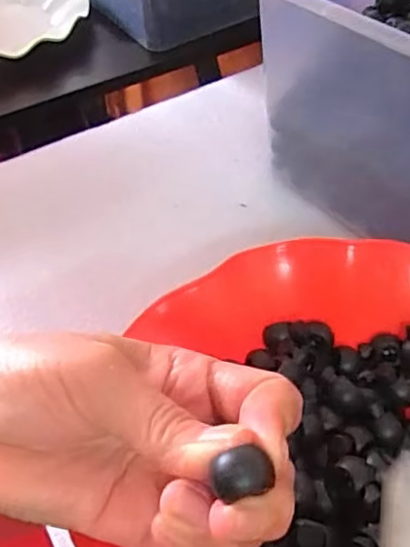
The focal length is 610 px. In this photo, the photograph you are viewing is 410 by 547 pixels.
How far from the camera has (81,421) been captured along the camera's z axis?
19.9 centimetres

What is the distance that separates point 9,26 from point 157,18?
0.556ft

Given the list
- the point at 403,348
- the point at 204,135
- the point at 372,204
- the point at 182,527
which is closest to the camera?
the point at 182,527

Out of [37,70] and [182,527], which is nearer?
[182,527]

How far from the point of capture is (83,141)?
48.0 cm

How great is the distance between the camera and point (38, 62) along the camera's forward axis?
550 mm

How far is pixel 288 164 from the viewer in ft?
1.39

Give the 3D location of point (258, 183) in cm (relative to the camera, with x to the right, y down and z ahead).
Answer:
(3.8, -6.5, 44.1)

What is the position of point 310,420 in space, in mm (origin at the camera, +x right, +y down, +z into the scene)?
(47, 65, 282)

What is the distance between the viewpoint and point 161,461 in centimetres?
18.9

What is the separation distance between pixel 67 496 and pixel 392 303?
191 millimetres

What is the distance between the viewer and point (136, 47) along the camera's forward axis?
587 millimetres

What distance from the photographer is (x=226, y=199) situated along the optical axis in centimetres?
43.5

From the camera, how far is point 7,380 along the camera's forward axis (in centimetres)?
20.5

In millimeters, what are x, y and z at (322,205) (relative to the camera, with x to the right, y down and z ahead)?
(79, -47, 416)

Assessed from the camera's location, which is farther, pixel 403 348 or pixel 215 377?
pixel 403 348

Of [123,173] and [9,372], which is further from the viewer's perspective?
[123,173]

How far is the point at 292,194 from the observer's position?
1.414ft

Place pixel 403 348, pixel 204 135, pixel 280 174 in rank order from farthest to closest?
pixel 204 135 > pixel 280 174 > pixel 403 348

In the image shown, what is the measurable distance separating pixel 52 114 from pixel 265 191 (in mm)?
237

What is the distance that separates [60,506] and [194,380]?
0.06 meters

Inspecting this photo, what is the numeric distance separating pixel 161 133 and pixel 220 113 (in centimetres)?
5.1

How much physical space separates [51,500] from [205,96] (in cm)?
38.5
